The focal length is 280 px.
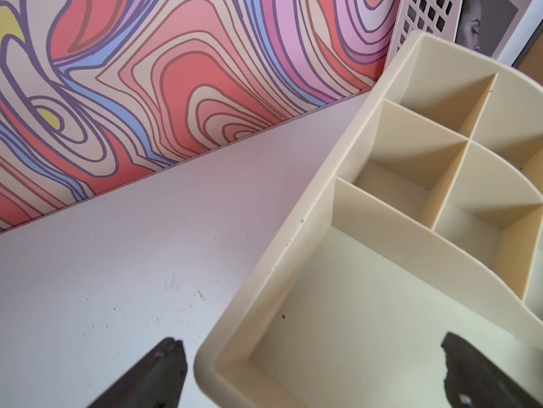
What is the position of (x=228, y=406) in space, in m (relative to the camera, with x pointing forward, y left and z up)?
(0.095, 0.013, -0.061)

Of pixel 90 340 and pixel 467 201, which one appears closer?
pixel 467 201

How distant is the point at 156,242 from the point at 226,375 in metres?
0.370

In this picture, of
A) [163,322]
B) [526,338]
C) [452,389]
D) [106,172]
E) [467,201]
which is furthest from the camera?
[106,172]

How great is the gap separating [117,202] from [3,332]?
19.7 cm

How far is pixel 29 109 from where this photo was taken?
0.373 m

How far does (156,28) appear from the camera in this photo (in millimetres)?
350

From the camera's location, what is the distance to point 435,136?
0.141 m

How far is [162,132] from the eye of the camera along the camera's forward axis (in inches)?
18.09

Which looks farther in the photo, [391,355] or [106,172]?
[106,172]

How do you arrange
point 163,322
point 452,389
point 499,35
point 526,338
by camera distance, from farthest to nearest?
1. point 163,322
2. point 499,35
3. point 526,338
4. point 452,389

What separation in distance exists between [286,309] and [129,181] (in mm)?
422

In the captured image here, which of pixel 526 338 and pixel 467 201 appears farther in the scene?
pixel 467 201

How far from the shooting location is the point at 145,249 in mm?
439

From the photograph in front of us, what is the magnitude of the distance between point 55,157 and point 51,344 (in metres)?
0.229

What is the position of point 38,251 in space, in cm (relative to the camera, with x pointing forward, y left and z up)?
(46.1, 33.2, -6.3)

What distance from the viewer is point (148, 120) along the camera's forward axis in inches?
17.18

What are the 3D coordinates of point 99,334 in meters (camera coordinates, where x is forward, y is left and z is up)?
(0.398, 0.214, -0.155)

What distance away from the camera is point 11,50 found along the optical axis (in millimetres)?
323

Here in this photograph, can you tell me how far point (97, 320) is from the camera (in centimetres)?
40.6

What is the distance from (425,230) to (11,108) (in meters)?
0.458

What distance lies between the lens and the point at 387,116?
0.152 m

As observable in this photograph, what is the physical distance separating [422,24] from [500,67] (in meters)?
0.273
